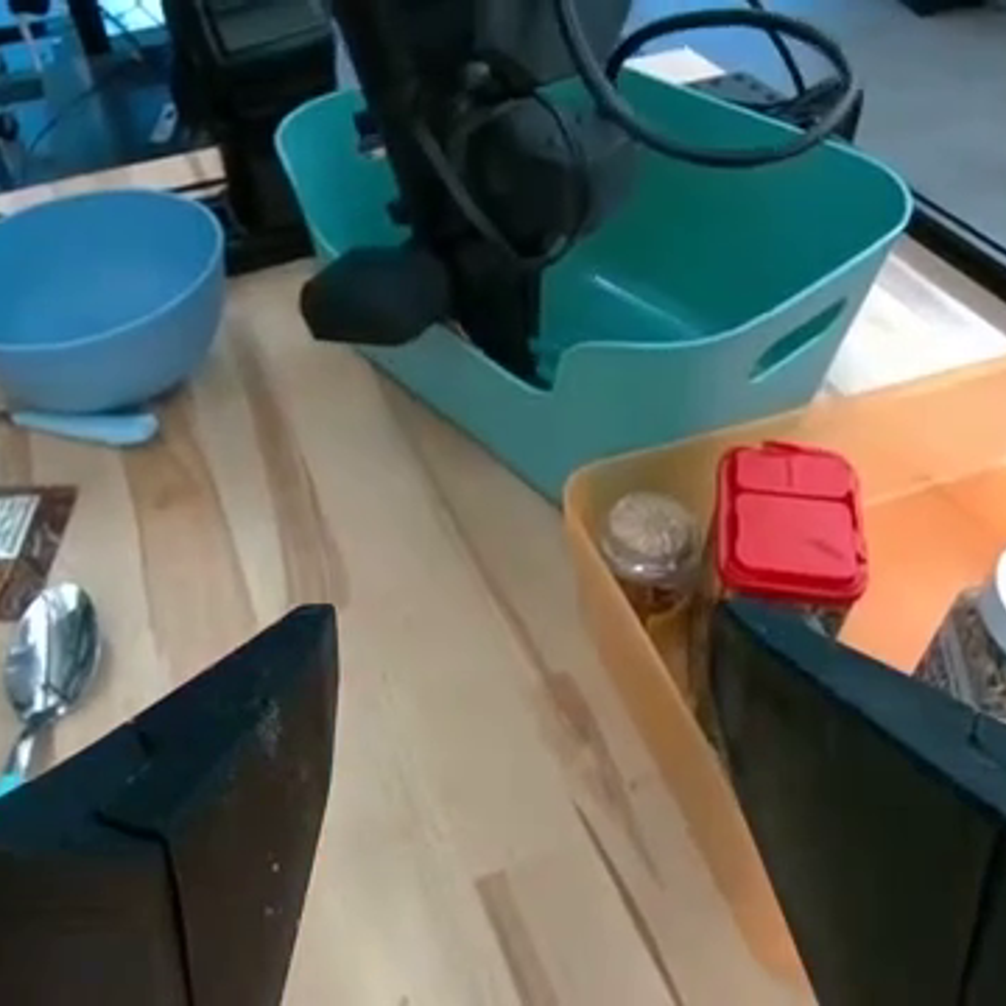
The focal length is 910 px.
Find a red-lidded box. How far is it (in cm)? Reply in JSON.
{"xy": [789, 532], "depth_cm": 30.0}
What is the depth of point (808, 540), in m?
0.30
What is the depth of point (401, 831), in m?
0.32
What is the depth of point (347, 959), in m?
0.29
